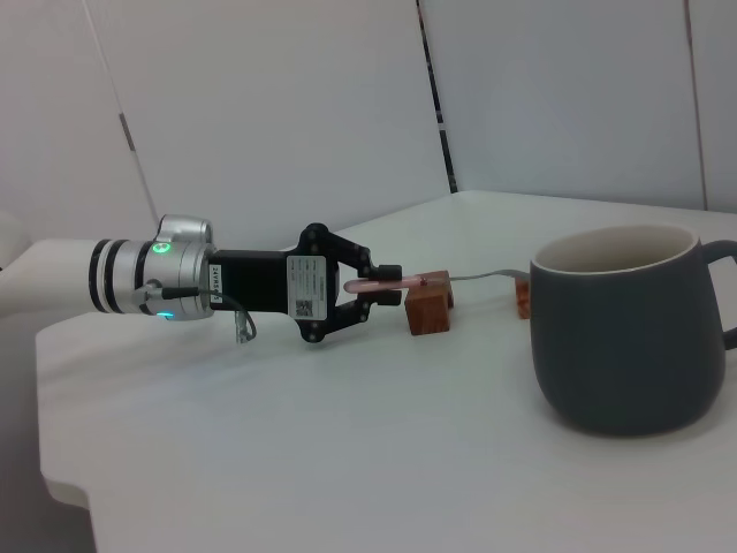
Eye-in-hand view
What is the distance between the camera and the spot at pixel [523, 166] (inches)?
34.5
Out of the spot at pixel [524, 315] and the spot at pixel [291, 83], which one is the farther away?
spot at pixel [291, 83]
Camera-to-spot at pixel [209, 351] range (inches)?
23.3
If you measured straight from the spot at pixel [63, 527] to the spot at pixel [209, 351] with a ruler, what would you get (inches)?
16.5
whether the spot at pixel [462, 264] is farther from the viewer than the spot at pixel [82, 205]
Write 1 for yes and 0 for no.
0
